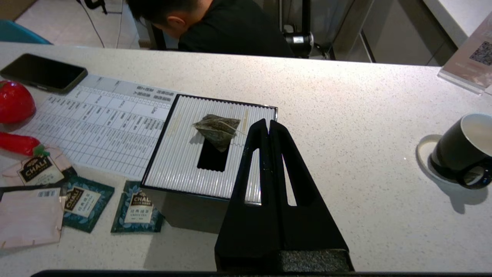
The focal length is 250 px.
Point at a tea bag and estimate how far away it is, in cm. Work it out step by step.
Position in the image: (215, 129)
Edge pixels: (207, 114), (232, 138)
Size in pixels = √((232 - 207)² + (138 - 114)²) = 35 px
Physical size ≈ 4.1 cm
Depth = focal length · physical size / size in pixels = 250 · 4.1 / 35 = 29.3 cm
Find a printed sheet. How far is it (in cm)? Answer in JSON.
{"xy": [111, 127], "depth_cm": 48.4}
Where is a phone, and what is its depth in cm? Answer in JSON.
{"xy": [42, 73], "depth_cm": 53.7}
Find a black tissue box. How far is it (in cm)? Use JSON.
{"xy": [192, 169], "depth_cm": 27.1}
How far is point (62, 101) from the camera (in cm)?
51.0
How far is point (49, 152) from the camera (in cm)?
42.7
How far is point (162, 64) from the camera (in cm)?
58.8
